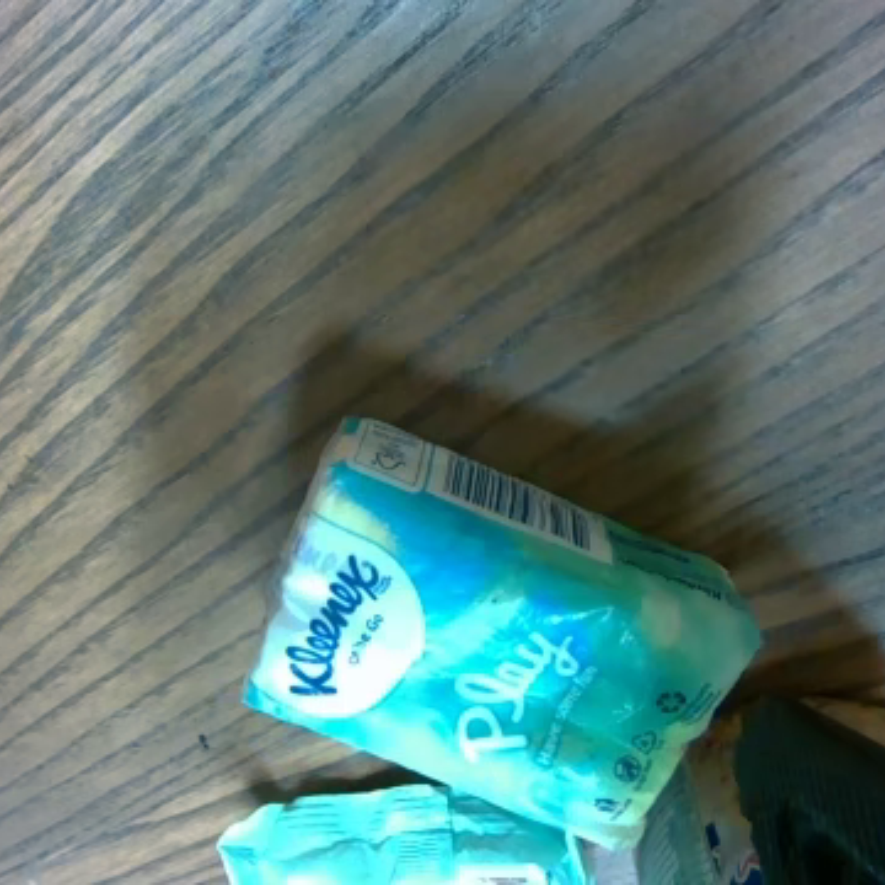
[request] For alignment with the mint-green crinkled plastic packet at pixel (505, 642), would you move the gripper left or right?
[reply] Right
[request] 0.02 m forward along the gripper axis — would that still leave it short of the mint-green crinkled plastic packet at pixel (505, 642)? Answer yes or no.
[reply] Yes
